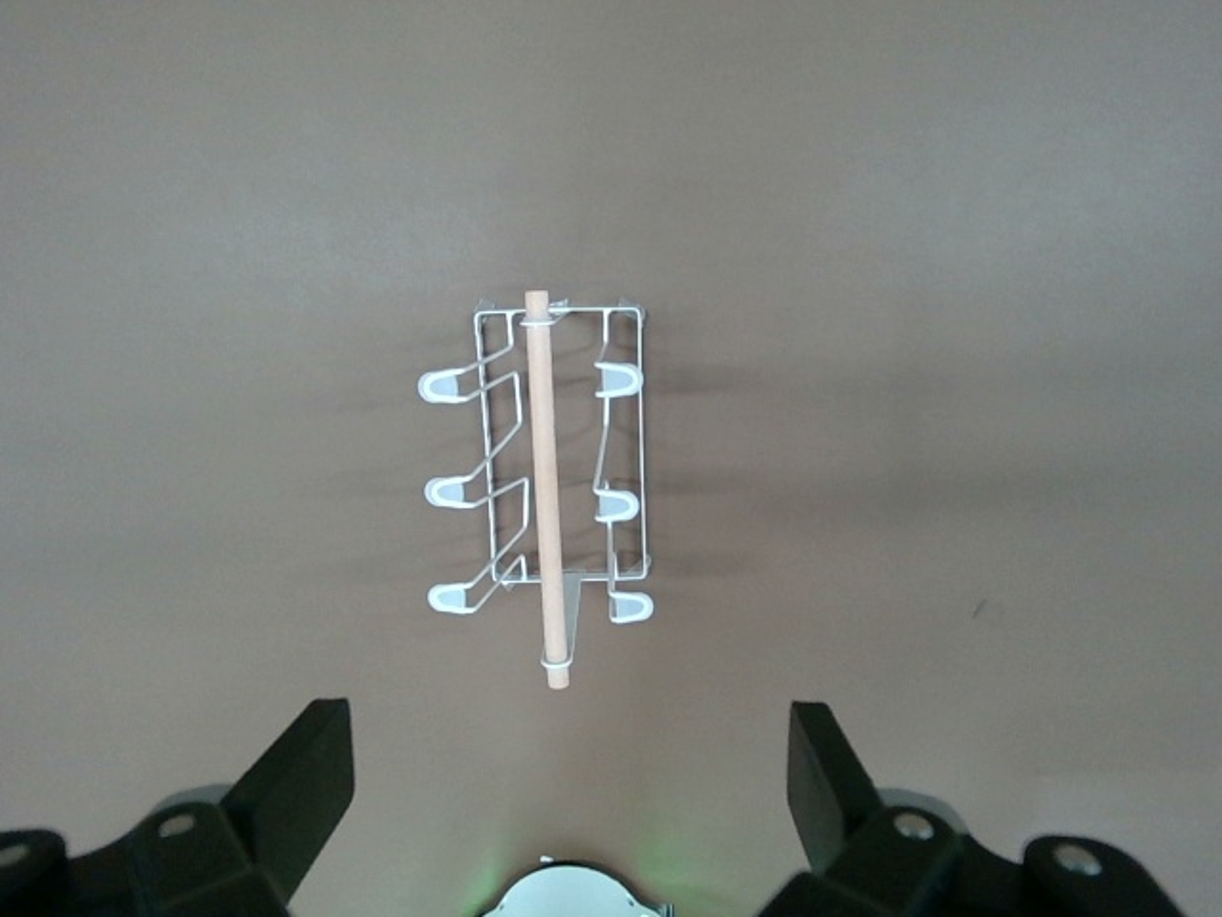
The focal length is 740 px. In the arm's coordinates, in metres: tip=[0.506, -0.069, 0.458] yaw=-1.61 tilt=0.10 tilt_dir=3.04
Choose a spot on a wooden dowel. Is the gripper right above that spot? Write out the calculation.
Wooden dowel: at (537, 300)
Going straight down, the gripper lands at: (608, 440)
Error right in the picture ~ -0.034 m
Error up in the picture ~ 0.107 m
Picture right, in the arm's axes = (cos(yaw), sin(yaw)) = (cos(-1.61), sin(-1.61)) = (-0.039, -0.999)
Picture up, in the arm's axes = (-sin(yaw), cos(yaw)) = (0.999, -0.039)
Move = error right * picture right + error up * picture up = -0.034 * (-0.039, -0.999) + 0.107 * (0.999, -0.039) = (0.108, 0.030) m
Goal = tip + move = (0.506, -0.069) + (0.108, 0.030) = (0.614, -0.039) m
Length of the move = sqrt(0.108**2 + 0.030**2) = 0.112 m
Lined up (within 0.02 m)? 0.112 >= 0.02, so no
